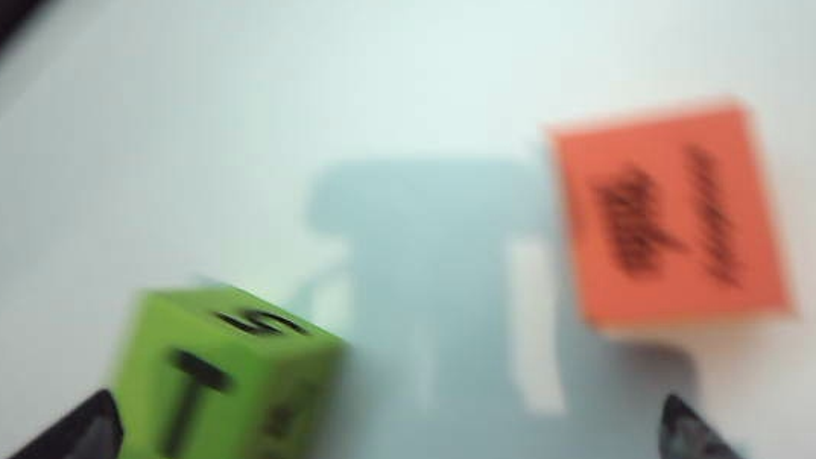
[request] For a two-finger grasp, how wide is the orange block? (Unit: inches) Leave out the unit.
[reply] 1.9
[request] Along the viewing direction, how far away is the orange block? (Unit: inches) Leave out the unit.
[reply] 6.8
